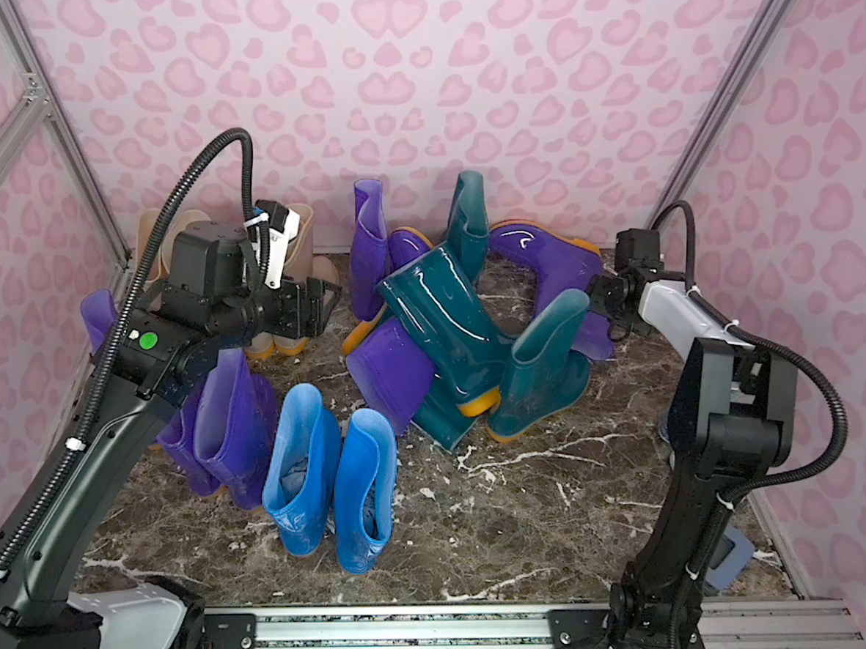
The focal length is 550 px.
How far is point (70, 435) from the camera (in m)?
0.429
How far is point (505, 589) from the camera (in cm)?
79.8
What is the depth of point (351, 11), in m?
0.890
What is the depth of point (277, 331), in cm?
61.3
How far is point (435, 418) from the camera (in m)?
0.948
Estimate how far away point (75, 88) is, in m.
0.972
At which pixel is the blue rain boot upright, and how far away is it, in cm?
(297, 491), 61.6 cm
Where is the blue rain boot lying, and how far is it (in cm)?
(369, 455), 66.6 cm
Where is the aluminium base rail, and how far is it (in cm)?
(826, 639), 76.6 cm
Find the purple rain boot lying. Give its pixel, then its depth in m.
(376, 254), 0.907 m
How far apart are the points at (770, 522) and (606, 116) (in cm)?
75.1
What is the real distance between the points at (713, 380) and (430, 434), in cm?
48.4
